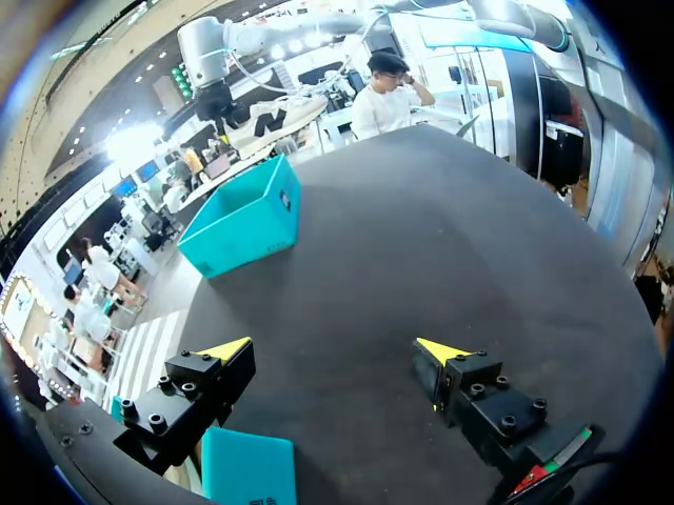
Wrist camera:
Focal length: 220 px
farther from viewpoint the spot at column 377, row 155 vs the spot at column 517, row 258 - the spot at column 377, row 155
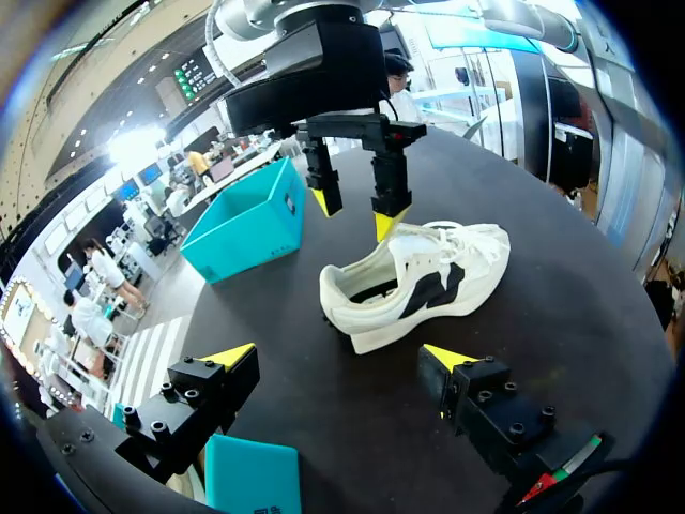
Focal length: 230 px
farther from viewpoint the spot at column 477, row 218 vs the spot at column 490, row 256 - the spot at column 477, row 218
